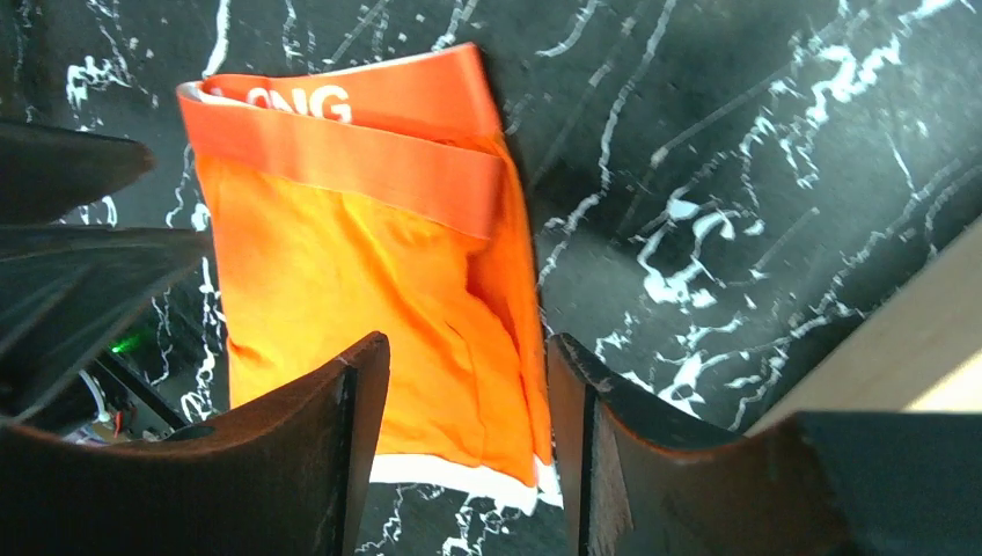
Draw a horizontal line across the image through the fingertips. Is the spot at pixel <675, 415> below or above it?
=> Below
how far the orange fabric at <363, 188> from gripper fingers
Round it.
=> Roughly 0.10 m
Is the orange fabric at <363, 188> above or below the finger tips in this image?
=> Above
